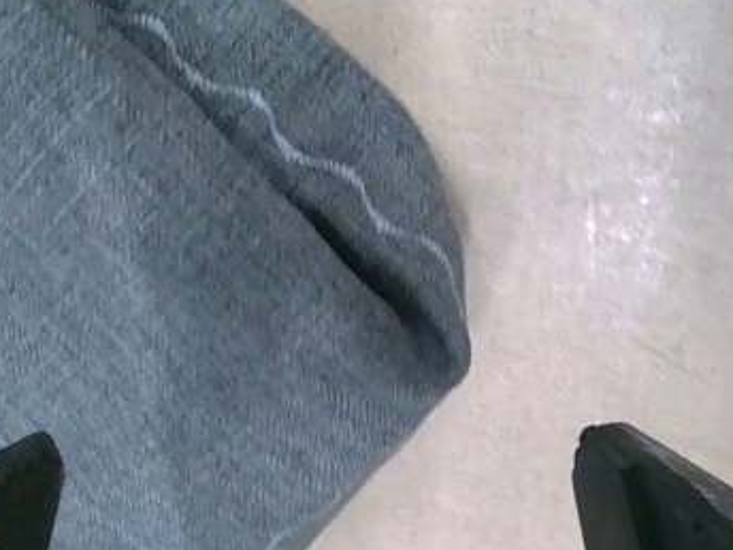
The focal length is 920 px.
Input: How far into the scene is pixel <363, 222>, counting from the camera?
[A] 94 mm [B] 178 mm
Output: B
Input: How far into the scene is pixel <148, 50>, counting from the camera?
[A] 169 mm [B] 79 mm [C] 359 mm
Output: A
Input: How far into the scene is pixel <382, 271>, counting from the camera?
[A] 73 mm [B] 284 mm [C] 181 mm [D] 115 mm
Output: C
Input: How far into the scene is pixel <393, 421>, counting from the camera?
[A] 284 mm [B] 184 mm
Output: B
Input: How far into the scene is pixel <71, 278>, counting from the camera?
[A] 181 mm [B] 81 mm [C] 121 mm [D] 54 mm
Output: A
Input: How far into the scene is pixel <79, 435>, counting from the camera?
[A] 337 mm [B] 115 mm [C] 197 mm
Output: C
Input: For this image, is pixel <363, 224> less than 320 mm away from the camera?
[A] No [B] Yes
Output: B
